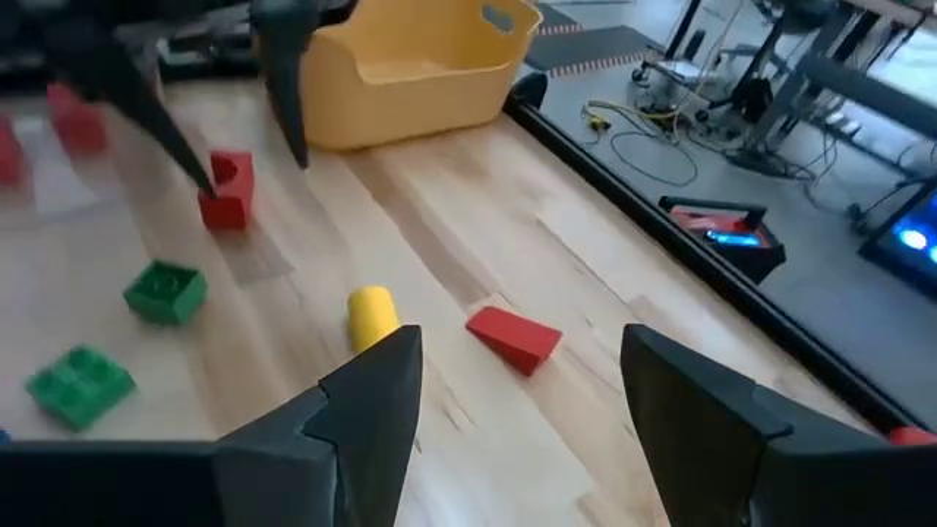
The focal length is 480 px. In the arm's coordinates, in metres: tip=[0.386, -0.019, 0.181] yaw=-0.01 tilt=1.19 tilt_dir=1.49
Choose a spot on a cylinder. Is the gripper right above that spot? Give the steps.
Cylinder: pixel (369, 311)
Going straight down, the gripper lands: below the picture
Gap right in the picture: about -0.052 m
Gap up in the picture: about 0.136 m
Picture right, in the arm's axes = (cos(yaw), sin(yaw)) = (cos(-0.01), sin(-0.01)) = (1.000, -0.010)
Picture up, in the arm's axes = (-sin(yaw), cos(yaw)) = (0.010, 1.000)
Move = gap right * picture right + gap up * picture up = -0.052 * (1.000, -0.010) + 0.136 * (0.010, 1.000) = (-0.051, 0.137) m
Target = tip + move = (0.386, -0.019) + (-0.051, 0.137) = (0.335, 0.118) m
Length of the move = sqrt((-0.051)^2 + 0.137^2) = 0.146 m
Lined up (within 0.02 m)? 0.146 >= 0.02, so no
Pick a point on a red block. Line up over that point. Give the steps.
Red block: pixel (229, 174)
Going straight down, the gripper lands: below the picture
Gap right in the picture: about -0.185 m
Gap up in the picture: about 0.260 m
Picture right, in the arm's axes = (cos(yaw), sin(yaw)) = (cos(-0.01), sin(-0.01)) = (1.000, -0.010)
Picture up, in the arm's axes = (-sin(yaw), cos(yaw)) = (0.010, 1.000)
Move = gap right * picture right + gap up * picture up = -0.185 * (1.000, -0.010) + 0.260 * (0.010, 1.000) = (-0.182, 0.262) m
Target = tip + move = (0.386, -0.019) + (-0.182, 0.262) = (0.204, 0.243) m
Length of the move = sqrt((-0.182)^2 + 0.262^2) = 0.319 m
Already lined up (within 0.02 m)? 0.319 >= 0.02, so no
